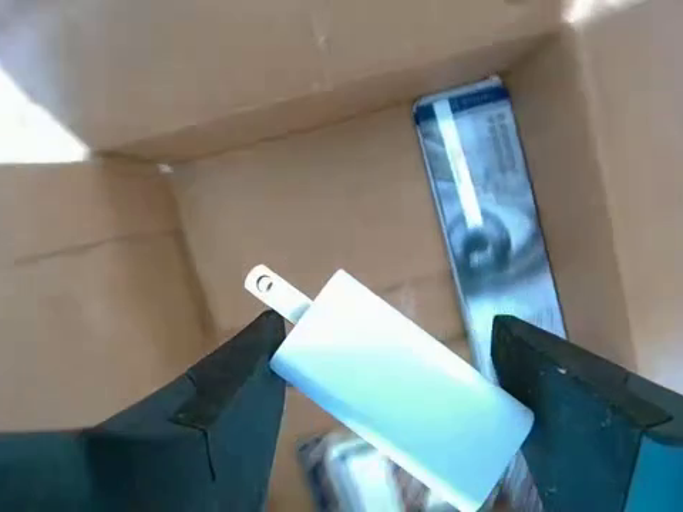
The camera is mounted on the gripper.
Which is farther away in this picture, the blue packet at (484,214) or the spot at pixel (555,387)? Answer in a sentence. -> I'd go with the blue packet at (484,214).
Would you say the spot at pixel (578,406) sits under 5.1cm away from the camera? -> No.
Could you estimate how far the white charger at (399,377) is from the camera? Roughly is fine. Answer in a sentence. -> The camera is 9cm from the white charger at (399,377).
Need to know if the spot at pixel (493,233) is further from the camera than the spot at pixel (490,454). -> Yes.
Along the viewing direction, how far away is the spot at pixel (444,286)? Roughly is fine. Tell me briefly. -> Somewhere near 30cm.
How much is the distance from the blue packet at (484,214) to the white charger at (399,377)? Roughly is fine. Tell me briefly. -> About 21cm apart.
